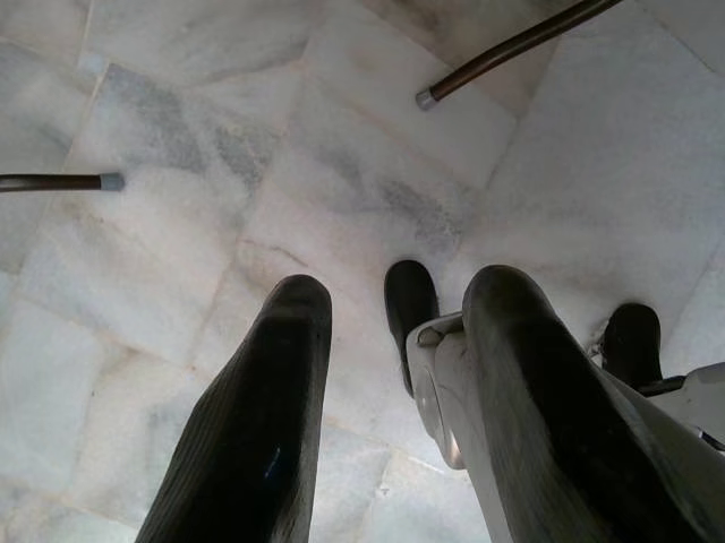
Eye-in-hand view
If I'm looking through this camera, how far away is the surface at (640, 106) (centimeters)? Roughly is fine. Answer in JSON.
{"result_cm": 64}
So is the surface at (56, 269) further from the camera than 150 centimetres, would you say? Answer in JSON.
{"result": false}
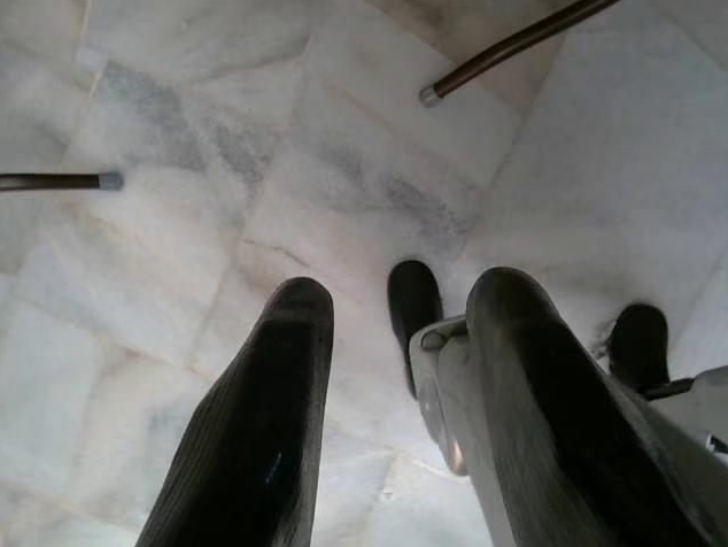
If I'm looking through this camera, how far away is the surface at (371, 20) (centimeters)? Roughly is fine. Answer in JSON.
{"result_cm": 64}
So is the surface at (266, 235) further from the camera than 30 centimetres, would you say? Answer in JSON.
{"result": true}
